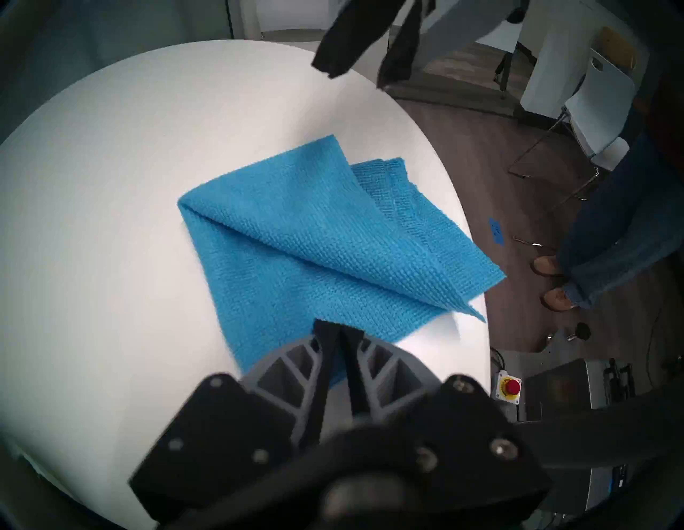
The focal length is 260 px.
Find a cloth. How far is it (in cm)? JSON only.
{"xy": [302, 236], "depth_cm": 13.0}
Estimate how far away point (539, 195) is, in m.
1.30
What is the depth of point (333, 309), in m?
0.13
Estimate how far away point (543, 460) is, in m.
0.35
